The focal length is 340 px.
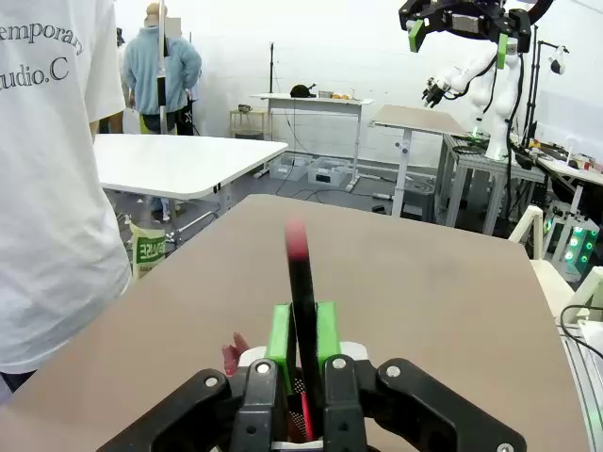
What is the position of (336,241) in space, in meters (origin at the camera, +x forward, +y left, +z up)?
(0.585, -0.058, -0.014)

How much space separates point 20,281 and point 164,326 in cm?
21.0

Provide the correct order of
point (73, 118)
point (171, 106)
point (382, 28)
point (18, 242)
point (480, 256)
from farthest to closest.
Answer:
1. point (382, 28)
2. point (171, 106)
3. point (480, 256)
4. point (73, 118)
5. point (18, 242)

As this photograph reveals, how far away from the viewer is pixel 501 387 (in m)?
0.307

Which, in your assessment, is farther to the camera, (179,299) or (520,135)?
(520,135)

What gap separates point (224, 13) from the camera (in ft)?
12.399

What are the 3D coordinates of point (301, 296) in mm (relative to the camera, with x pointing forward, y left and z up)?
(139, 0, -26)

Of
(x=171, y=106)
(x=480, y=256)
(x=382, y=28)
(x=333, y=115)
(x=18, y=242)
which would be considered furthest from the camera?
(x=333, y=115)

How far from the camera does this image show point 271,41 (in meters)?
3.807

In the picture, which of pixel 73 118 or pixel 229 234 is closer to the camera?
pixel 73 118

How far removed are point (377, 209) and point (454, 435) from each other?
3034 mm

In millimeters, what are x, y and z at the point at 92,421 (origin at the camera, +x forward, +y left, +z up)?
(247, 200, -179)

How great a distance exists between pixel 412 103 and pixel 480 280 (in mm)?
3681

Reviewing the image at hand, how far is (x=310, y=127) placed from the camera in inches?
162.06

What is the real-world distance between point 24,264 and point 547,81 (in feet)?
14.494

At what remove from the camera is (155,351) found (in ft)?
1.119

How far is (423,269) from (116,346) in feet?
1.467

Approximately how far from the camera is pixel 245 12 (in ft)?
12.184

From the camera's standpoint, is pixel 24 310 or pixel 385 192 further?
pixel 385 192

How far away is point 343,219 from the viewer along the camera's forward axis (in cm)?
66.3

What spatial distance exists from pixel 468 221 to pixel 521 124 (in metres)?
1.033

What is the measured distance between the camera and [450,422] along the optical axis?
0.078 metres

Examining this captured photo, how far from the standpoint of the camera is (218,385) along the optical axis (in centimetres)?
10.2
